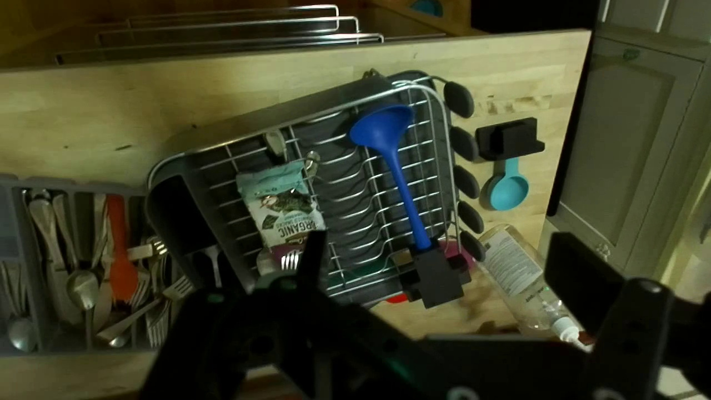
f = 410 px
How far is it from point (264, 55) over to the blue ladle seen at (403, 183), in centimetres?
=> 24.7 cm
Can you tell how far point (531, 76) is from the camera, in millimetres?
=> About 627 mm.
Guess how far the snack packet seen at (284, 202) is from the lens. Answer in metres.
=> That's 0.530 m.
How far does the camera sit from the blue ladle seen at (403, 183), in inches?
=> 22.0 in.
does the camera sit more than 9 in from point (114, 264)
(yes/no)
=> yes
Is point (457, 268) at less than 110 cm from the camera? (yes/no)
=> yes
